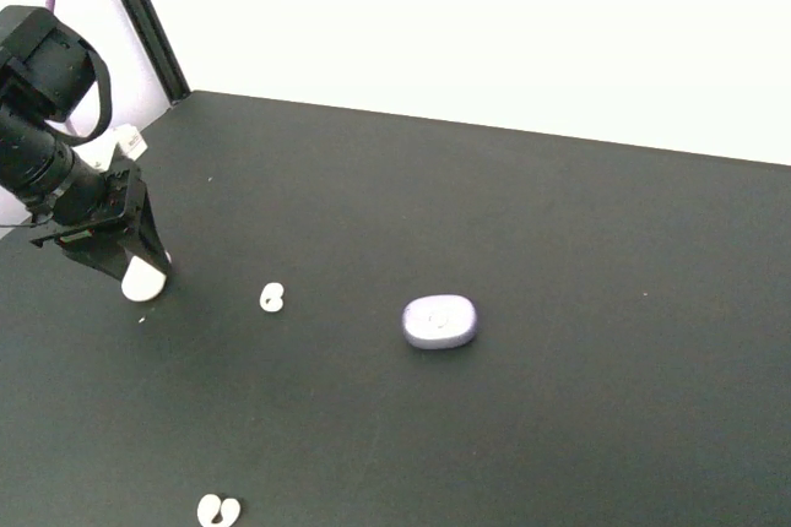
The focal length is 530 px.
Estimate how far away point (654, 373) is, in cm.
40.3
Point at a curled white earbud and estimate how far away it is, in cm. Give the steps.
Location: (211, 508)
Edge pixels: (198, 512), (239, 512)
Apparent size = 239 - 198 = 41 px
True size ~ 3.0 cm
Distance = focal length * true size / apparent size = 530 * 3.0 / 41 = 38.8 cm
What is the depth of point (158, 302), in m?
0.524
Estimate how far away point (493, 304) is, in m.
0.468
